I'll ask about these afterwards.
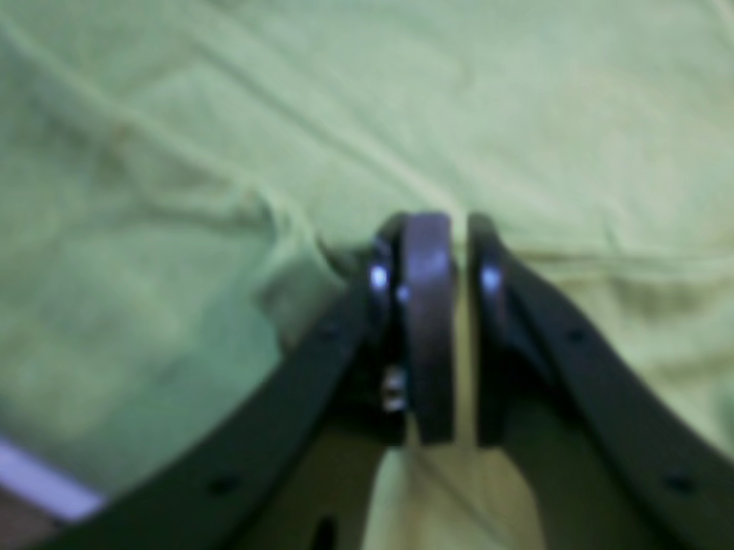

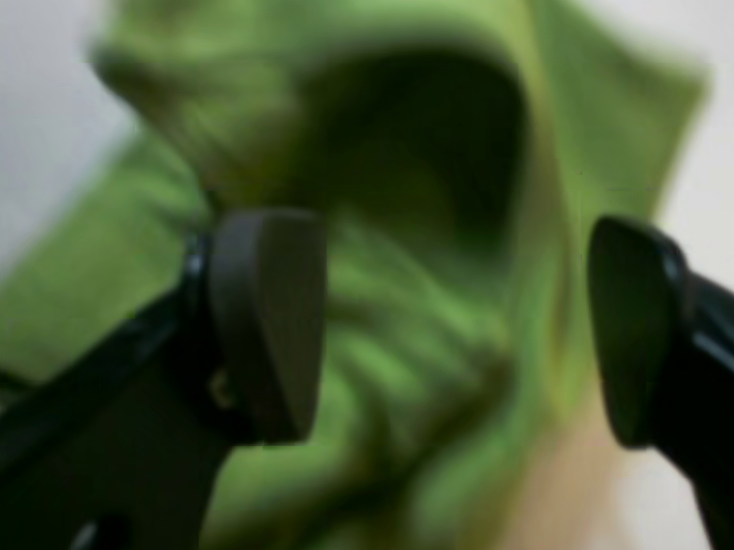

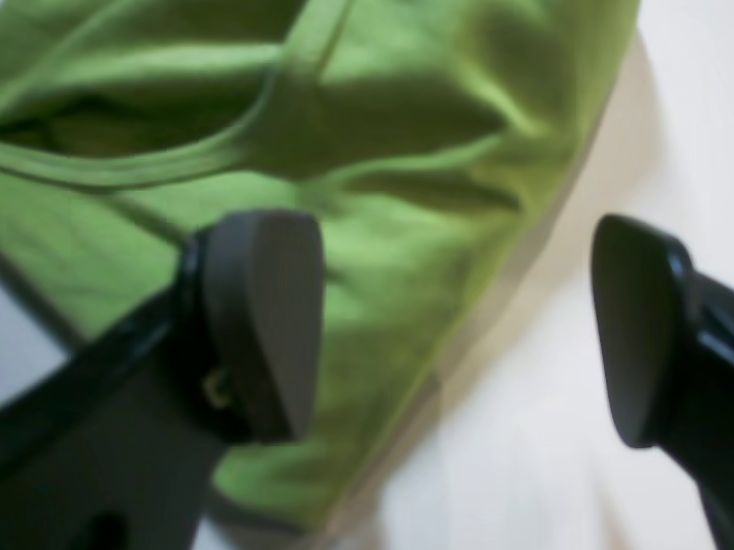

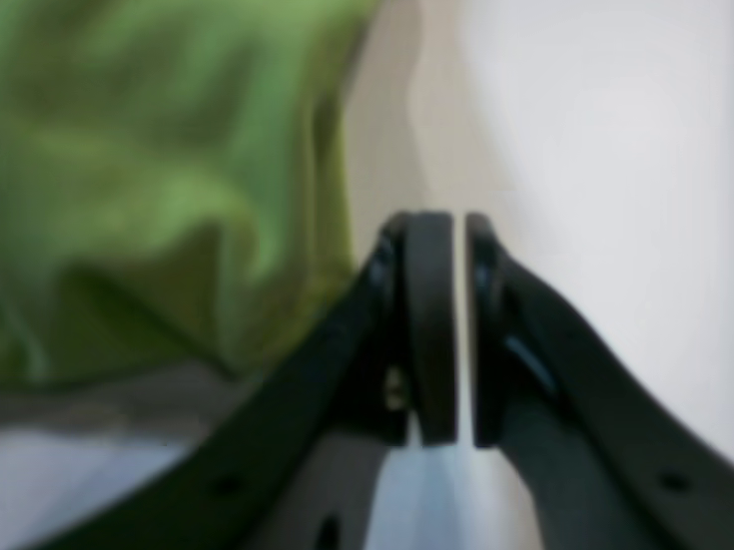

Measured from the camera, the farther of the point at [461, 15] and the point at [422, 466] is the point at [461, 15].
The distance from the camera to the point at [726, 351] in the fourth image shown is 13 centimetres.
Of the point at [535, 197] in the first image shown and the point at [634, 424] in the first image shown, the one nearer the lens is the point at [634, 424] in the first image shown.
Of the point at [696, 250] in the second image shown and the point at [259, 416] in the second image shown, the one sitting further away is the point at [696, 250] in the second image shown.
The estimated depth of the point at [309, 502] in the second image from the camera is 18 centimetres.
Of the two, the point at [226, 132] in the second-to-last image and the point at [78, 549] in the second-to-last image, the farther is the point at [226, 132] in the second-to-last image.
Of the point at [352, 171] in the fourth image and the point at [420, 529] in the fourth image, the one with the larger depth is the point at [352, 171] in the fourth image.
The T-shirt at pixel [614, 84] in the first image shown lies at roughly 14 centimetres from the camera.
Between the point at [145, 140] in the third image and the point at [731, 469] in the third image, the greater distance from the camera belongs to the point at [145, 140] in the third image.
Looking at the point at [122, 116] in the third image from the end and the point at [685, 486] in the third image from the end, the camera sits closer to the point at [685, 486] in the third image from the end.
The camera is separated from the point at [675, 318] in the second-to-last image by 7 centimetres.
